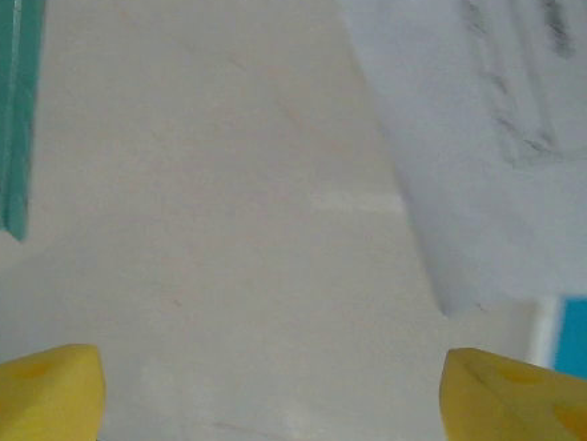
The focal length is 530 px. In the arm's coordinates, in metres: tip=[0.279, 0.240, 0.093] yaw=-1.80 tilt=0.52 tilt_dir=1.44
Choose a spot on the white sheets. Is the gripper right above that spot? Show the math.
White sheets: pixel (509, 36)
Spot straight below the gripper: (403, 184)
Error right in the image ≈ 0.020 m
Error up in the image ≈ 0.046 m
Image right, in the arm's axes = (cos(yaw), sin(yaw)) = (cos(-1.80), sin(-1.80)) = (-0.227, -0.974)
Image up, in the arm's axes = (-sin(yaw), cos(yaw)) = (0.974, -0.227)
Move = error right × image right + error up × image up = 0.020 × (-0.227, -0.974) + 0.046 × (0.974, -0.227) = (0.040, -0.030) m
Target = tip + move = (0.279, 0.240) + (0.040, -0.030) = (0.319, 0.210) m
Length of the move = √(0.040² + (-0.030)²) = 0.050 m
Lined up (within 0.02 m)? 0.050 ≥ 0.02, so no
